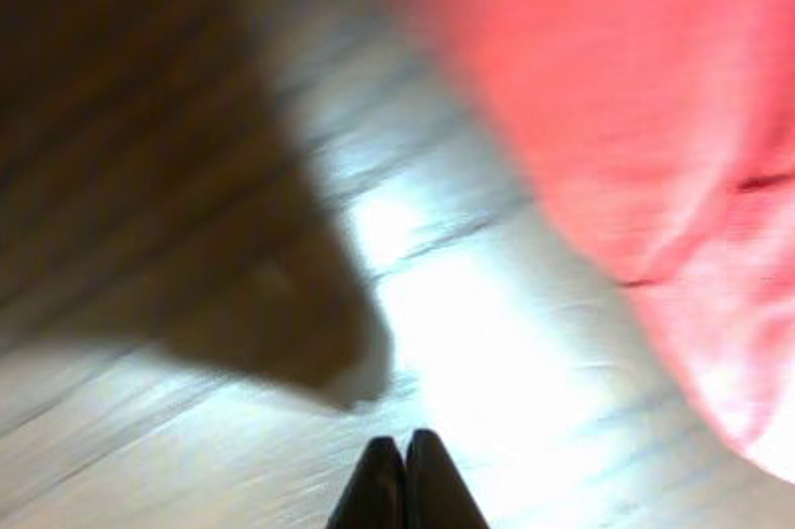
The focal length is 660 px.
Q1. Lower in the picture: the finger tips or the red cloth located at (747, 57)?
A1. The finger tips

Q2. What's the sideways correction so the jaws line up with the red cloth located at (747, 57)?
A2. Right by 0.04 meters

